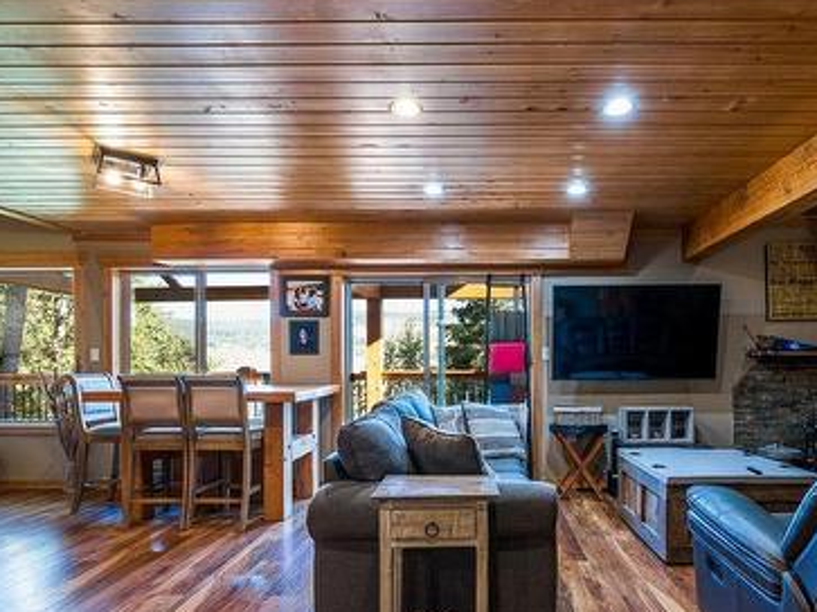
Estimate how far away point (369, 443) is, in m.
2.312
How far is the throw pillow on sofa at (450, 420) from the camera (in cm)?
416.8
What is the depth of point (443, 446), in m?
2.332
